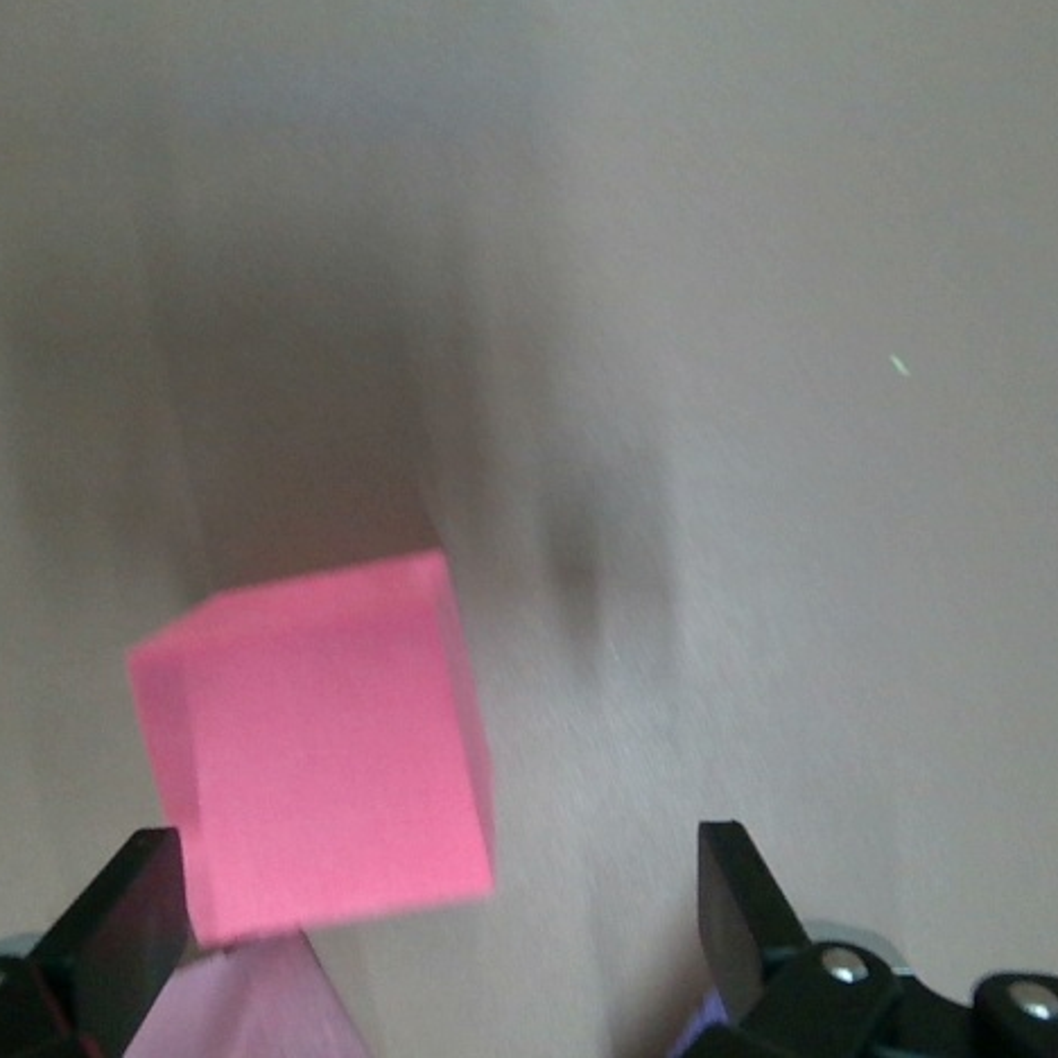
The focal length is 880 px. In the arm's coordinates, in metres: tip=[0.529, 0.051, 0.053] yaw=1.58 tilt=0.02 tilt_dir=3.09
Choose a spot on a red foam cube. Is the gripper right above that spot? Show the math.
Red foam cube: pixel (324, 753)
Where the gripper would land: (443, 830)
Gap right in the picture: about -0.022 m
Gap up in the picture: about 0.015 m
Picture right, in the arm's axes = (cos(yaw), sin(yaw)) = (cos(1.58), sin(1.58)) = (-0.009, 1.000)
Picture up, in the arm's axes = (-sin(yaw), cos(yaw)) = (-1.000, -0.009)
Move = gap right * picture right + gap up * picture up = -0.022 * (-0.009, 1.000) + 0.015 * (-1.000, -0.009) = (-0.015, -0.022) m
New position = tip + move = (0.529, 0.051) + (-0.015, -0.022) = (0.514, 0.029) m
Distance to move = sqrt((-0.015)^2 + (-0.022)^2) = 0.027 m
Lined up (within 0.02 m)? 0.027 >= 0.02, so no
